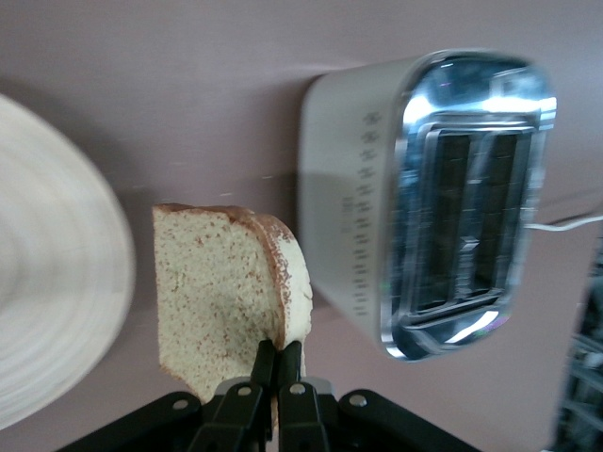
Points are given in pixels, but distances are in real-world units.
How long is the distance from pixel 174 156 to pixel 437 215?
243 millimetres

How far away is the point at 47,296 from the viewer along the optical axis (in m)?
0.313

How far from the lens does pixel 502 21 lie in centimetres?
46.6

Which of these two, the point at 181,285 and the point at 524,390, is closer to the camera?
the point at 181,285

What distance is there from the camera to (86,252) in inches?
12.22

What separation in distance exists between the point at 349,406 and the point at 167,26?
1.109ft

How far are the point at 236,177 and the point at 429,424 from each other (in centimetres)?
31.7

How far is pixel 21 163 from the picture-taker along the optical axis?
278 millimetres

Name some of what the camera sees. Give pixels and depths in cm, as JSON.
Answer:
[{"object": "bread", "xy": [219, 297], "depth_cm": 16.7}]

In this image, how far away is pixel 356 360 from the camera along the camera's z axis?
20.67 inches

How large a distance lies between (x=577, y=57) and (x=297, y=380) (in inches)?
25.88

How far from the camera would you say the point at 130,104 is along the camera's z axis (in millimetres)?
321

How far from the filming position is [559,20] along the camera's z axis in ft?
1.654

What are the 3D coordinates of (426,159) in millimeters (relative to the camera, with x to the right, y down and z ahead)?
(84, -47, 250)

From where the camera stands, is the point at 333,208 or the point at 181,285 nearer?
the point at 181,285

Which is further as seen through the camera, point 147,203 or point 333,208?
point 147,203

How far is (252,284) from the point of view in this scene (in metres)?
0.154

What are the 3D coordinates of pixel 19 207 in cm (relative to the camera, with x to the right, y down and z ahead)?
(-22.6, -1.6, 28.7)
